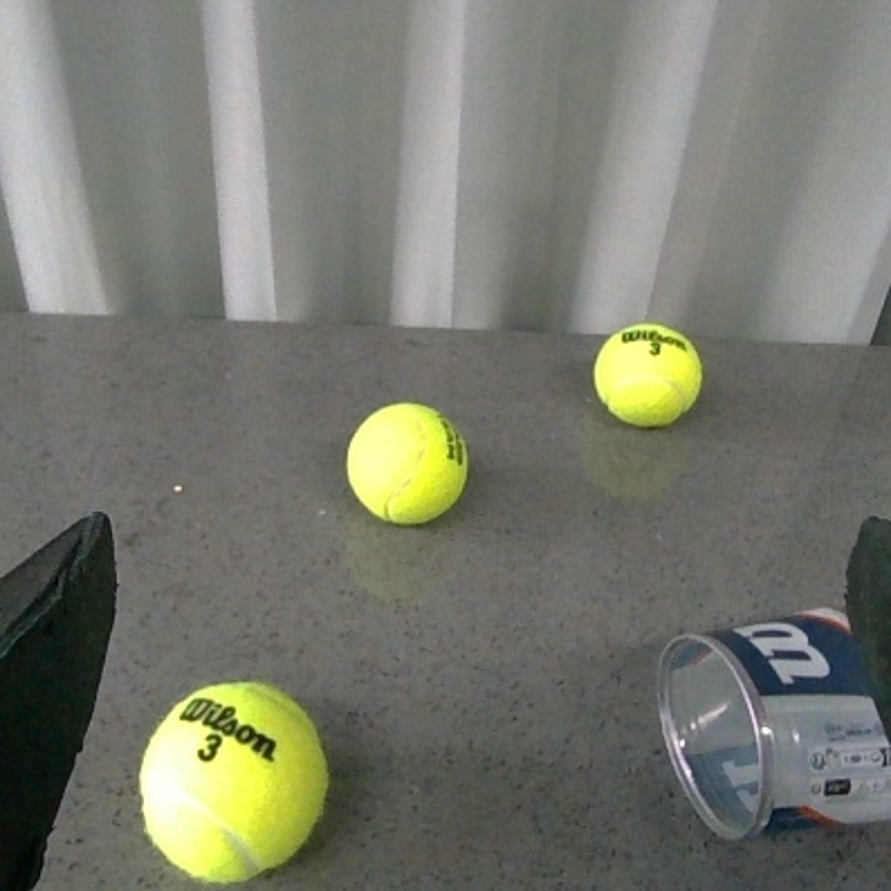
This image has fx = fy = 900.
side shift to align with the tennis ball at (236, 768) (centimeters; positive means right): -6.2
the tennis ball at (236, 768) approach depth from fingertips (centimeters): 12.1
